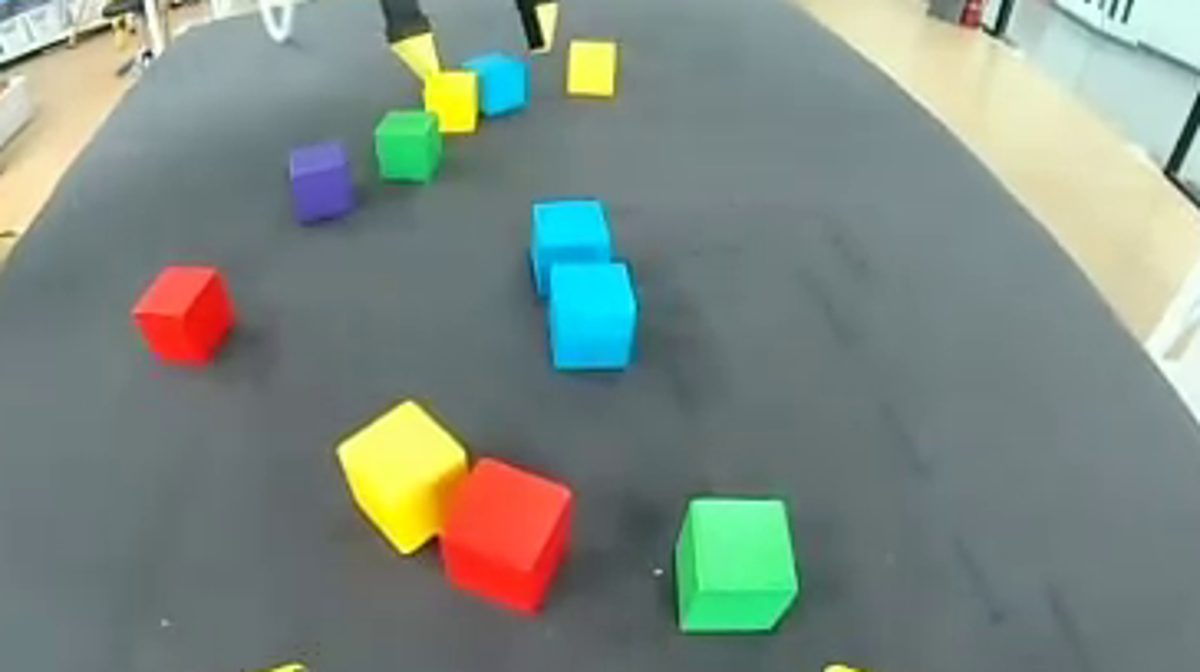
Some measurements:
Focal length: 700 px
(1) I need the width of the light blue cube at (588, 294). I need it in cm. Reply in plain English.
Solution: To fit around the light blue cube at (588, 294), the fingers should spread 3.2 cm.
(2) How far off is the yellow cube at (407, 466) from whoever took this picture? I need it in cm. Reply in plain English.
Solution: The camera is separated from the yellow cube at (407, 466) by 20.4 cm.
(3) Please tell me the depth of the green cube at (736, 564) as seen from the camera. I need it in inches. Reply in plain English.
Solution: The distance between the lens and the green cube at (736, 564) is 7.5 in.
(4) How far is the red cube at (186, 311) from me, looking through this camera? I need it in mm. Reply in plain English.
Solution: The red cube at (186, 311) lies at roughly 248 mm from the camera.
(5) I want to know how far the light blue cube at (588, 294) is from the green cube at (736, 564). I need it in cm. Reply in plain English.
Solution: Taking depth into account, the light blue cube at (588, 294) and the green cube at (736, 564) are 12.0 cm apart.
